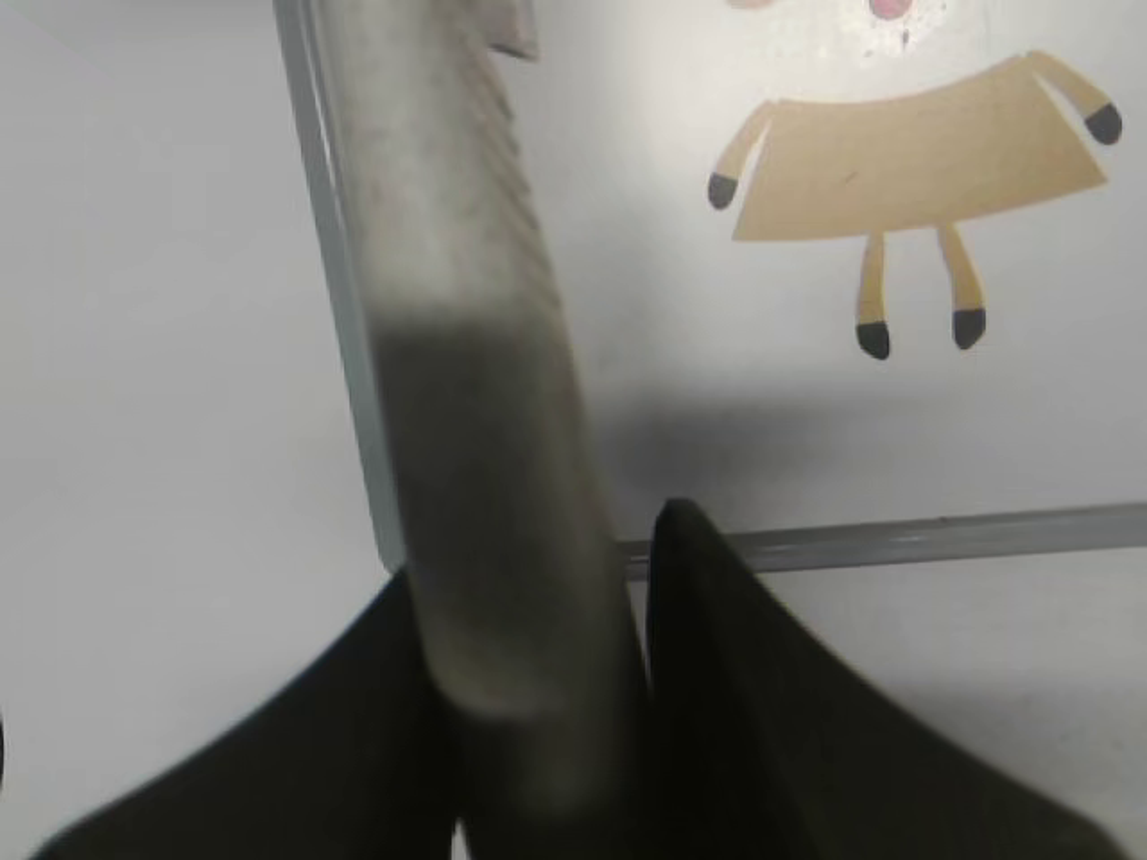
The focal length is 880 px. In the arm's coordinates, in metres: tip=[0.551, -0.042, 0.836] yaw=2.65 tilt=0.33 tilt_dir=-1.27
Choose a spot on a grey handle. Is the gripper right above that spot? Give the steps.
Grey handle: pixel (457, 323)
Spot straight below the gripper: (568, 581)
Offset right in the picture ≈ 0.000 m
Offset up in the picture ≈ 0.041 m
Picture right, in the arm's axes = (cos(yaw), sin(yaw)) = (cos(2.65), sin(2.65)) = (-0.882, 0.472)
Picture up, in the arm's axes = (-sin(yaw), cos(yaw)) = (-0.472, -0.882)
Move = offset right × picture right + offset up × picture up = 0.000 × (-0.882, 0.472) + 0.041 × (-0.472, -0.882) = (-0.019, -0.036) m
New position = tip + move = (0.551, -0.042) + (-0.019, -0.036) = (0.532, -0.078) m
Length of the move = √((-0.019)² + (-0.036)²) = 0.041 m
Lined up (within 0.02 m)? 0.041 ≥ 0.02, so no
